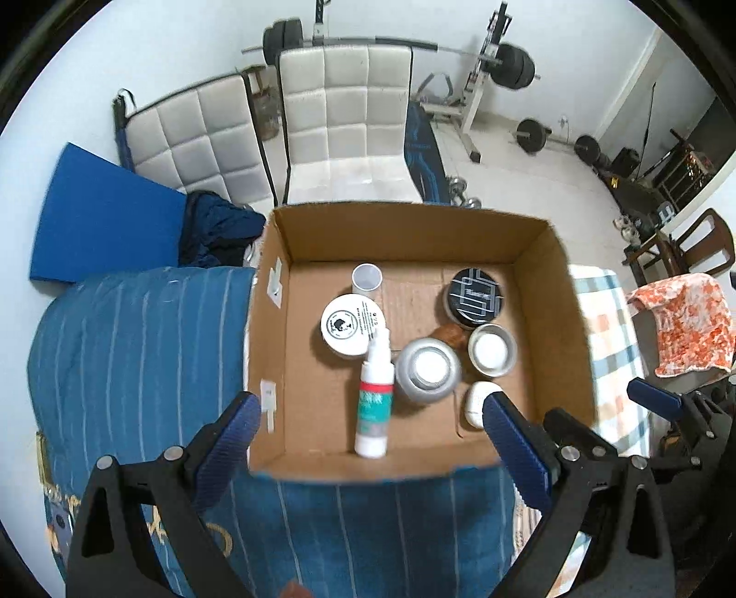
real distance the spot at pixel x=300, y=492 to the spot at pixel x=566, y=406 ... 32.2 cm.
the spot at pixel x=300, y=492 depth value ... 26.4 cm.
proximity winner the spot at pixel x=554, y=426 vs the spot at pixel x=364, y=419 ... The spot at pixel x=554, y=426.
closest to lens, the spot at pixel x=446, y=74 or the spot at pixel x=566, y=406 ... The spot at pixel x=566, y=406.
